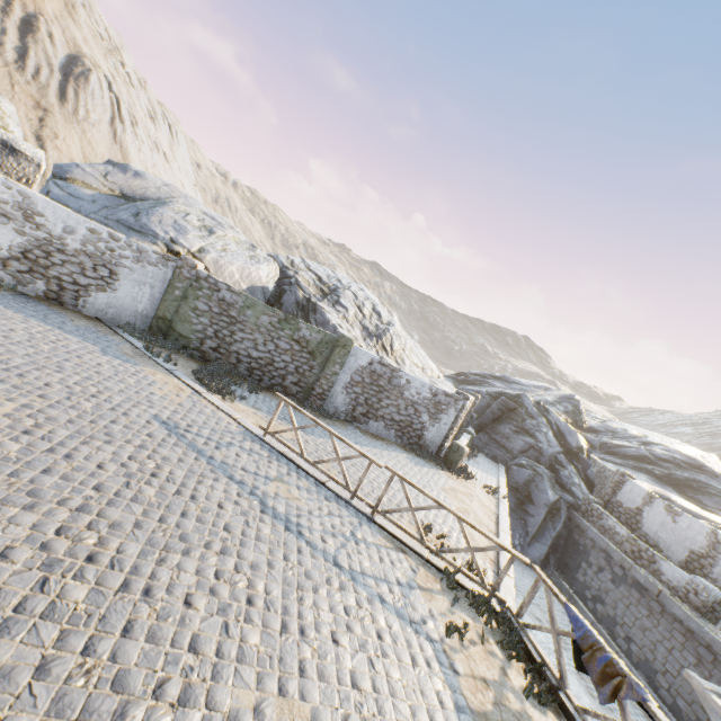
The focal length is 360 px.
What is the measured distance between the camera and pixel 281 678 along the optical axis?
4.05 meters

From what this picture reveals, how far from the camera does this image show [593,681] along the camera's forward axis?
5461 mm

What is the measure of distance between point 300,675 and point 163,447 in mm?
4750

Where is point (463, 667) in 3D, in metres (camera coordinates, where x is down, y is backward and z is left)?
(4.68, -5.49, -1.57)

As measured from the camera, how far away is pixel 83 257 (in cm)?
1172

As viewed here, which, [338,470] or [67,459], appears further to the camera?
[338,470]

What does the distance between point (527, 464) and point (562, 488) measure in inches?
86.8

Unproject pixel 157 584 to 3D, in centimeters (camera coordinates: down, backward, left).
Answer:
(273, -440, 248)

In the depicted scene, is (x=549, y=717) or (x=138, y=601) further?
(x=549, y=717)

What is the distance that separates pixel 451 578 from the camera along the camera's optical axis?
7.37 m

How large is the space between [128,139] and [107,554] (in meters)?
43.2

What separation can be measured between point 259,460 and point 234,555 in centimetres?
318

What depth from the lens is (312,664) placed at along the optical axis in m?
4.39

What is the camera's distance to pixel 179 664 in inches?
146

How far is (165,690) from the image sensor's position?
345 cm

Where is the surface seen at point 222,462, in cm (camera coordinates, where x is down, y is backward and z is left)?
(216, -764, 293)

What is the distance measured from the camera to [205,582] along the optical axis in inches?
187

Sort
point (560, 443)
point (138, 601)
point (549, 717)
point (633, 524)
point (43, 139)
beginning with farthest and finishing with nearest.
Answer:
1. point (43, 139)
2. point (560, 443)
3. point (633, 524)
4. point (549, 717)
5. point (138, 601)

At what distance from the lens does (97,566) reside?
426 cm

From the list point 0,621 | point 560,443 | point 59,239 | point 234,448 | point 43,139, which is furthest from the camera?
point 43,139

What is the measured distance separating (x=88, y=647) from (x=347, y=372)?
11.5 metres

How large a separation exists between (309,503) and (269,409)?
490 cm

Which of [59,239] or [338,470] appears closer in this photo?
[338,470]
